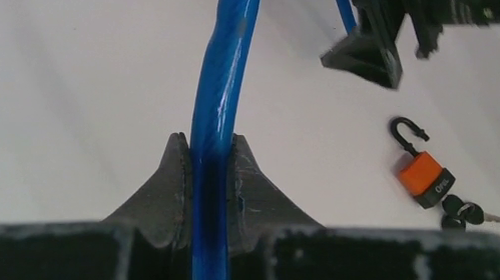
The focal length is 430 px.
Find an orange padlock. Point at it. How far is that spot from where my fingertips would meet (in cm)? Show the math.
Where the fingertips would meet: at (213, 142), depth ≈ 14.9 cm
Orange padlock: at (426, 177), depth ≈ 42.8 cm
Forward = object depth - fingertip depth = 42.8 - 14.9 = 27.9 cm
Right of the fingertips ≈ 21.0 cm
Down from the fingertips ≈ 6.8 cm
Straight-line distance = √(forward² + right² + down²) = √(27.9² + 21.0² + 6.8²) = 35.6 cm
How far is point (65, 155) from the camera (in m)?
0.371
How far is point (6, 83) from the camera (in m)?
0.380
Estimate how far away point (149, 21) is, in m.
0.437
